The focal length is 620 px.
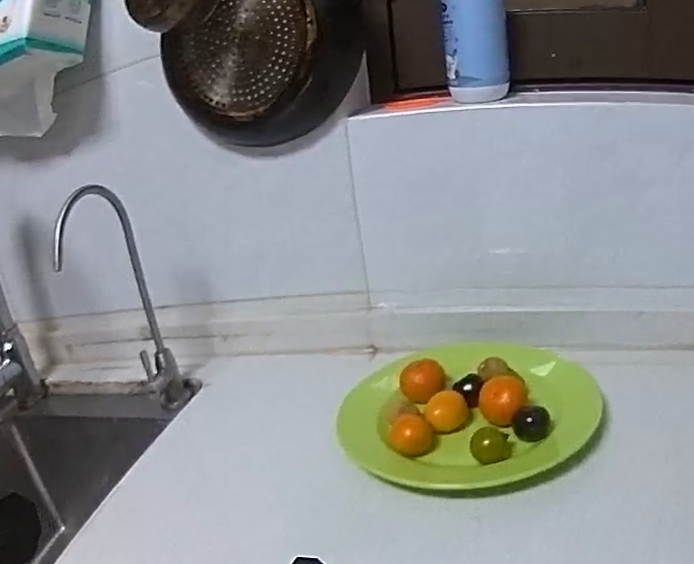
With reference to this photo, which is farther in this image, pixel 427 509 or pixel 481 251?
pixel 481 251

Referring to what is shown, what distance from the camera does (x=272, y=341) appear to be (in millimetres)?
708

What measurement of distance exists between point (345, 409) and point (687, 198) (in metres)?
0.368

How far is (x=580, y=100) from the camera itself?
1.733 ft

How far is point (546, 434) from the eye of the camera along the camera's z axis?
444 millimetres

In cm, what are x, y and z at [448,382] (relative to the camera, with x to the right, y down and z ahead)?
(9.3, 9.2, 55.8)

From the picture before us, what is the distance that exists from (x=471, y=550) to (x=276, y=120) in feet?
1.406

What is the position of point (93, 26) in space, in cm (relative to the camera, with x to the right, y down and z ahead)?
(-31.8, -30.8, 65.9)

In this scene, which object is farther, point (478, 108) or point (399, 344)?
point (399, 344)

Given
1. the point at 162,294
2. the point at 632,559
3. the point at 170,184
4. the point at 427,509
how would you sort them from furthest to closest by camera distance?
the point at 162,294 > the point at 170,184 > the point at 427,509 > the point at 632,559

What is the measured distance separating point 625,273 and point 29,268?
779mm

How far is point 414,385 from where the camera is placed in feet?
1.733

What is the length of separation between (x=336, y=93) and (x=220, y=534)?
399 mm

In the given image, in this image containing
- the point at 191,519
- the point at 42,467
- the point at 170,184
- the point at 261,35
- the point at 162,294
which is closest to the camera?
the point at 191,519

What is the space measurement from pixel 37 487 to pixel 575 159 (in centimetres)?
61.6

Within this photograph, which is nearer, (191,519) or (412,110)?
(191,519)

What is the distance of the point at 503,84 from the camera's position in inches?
22.17

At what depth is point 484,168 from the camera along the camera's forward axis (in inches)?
22.62

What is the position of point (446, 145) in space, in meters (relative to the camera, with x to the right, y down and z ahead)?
(0.090, -0.131, 0.580)

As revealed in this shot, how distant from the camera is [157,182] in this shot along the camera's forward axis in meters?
0.702

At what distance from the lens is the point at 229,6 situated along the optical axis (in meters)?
0.554

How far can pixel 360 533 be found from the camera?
40.1cm

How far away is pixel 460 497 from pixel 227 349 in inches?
15.51
